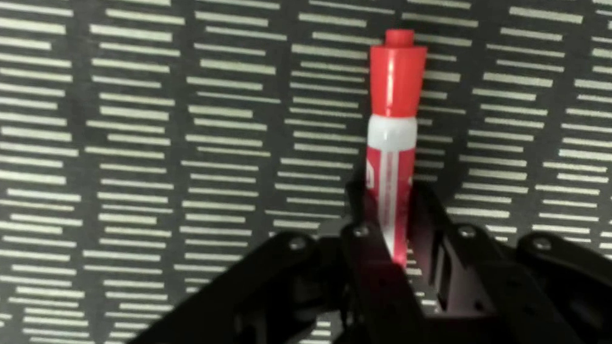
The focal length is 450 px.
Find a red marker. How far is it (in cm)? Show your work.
Pixel: (397, 58)
Endpoints: (367, 144), (414, 148)
Size in pixels = √((414 - 367)² + (148 - 144)²) = 47 px
Real size ≈ 1.6 cm
Distance from the camera = focal length × real size / size in pixels = 450 × 1.6 / 47 = 15.3 cm
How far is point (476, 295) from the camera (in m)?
0.100
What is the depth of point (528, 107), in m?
0.172
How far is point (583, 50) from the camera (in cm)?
16.5
